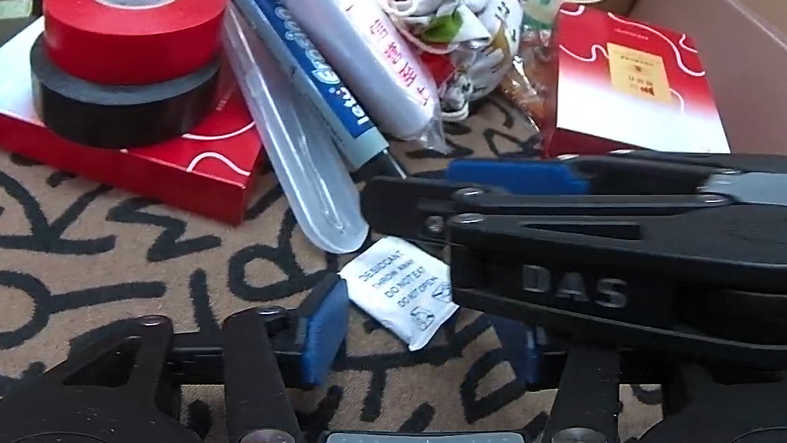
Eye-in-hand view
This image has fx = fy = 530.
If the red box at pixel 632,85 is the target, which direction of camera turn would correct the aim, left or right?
right

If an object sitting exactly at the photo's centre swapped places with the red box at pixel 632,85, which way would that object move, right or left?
right

